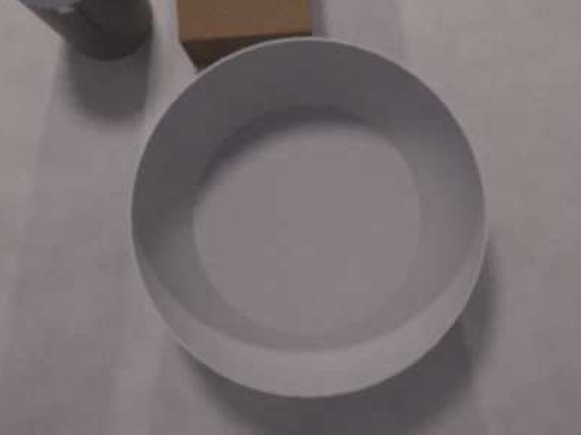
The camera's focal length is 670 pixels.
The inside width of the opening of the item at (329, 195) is 20.5 centimetres.
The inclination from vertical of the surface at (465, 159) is 3°.
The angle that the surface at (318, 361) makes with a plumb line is 18°.
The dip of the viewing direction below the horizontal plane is 88°.
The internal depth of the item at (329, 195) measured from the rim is 9.0 centimetres.
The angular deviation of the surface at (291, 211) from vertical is 90°.
